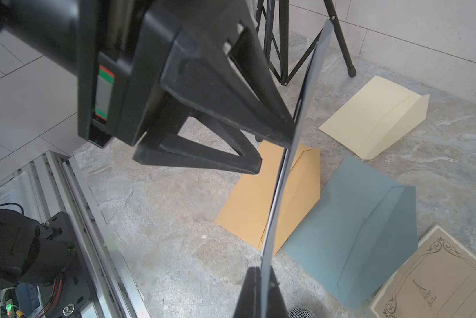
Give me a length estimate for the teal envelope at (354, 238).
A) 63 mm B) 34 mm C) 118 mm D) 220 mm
D)
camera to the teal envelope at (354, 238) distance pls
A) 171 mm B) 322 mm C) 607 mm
B)
